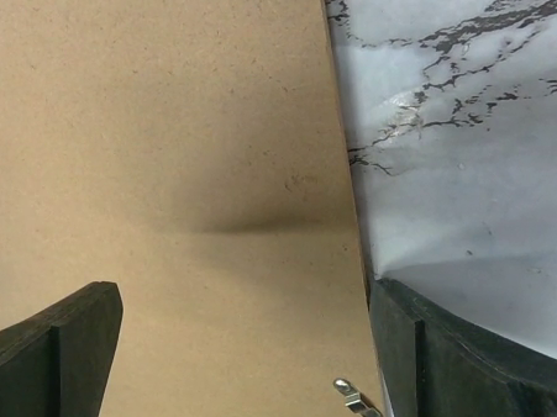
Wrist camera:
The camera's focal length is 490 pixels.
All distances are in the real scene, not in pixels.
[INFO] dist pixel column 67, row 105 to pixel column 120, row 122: 2.2 cm
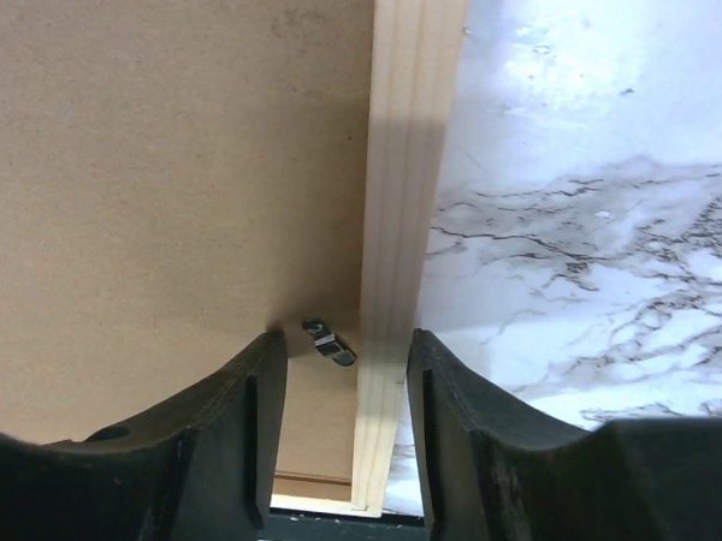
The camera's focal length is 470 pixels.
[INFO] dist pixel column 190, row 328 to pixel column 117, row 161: 6.0 cm
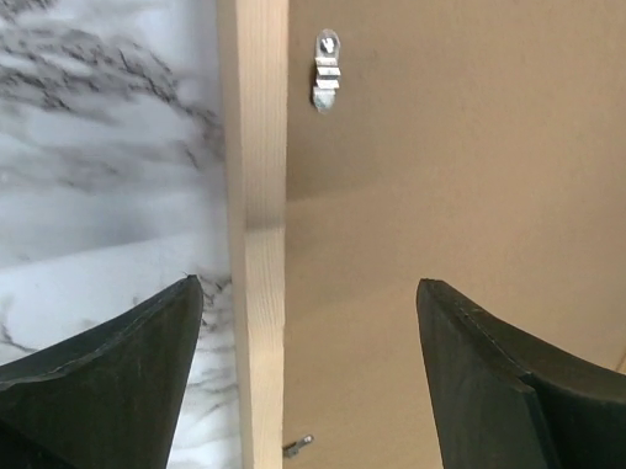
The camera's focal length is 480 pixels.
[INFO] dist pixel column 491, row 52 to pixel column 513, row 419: 14.5 cm
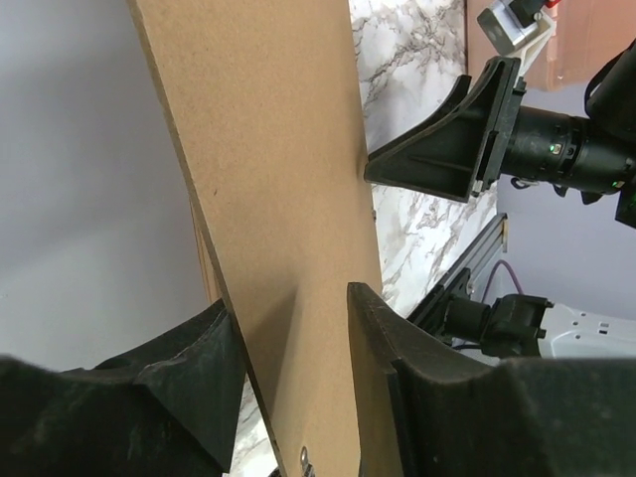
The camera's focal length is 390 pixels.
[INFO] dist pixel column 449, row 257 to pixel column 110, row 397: 60.9 cm
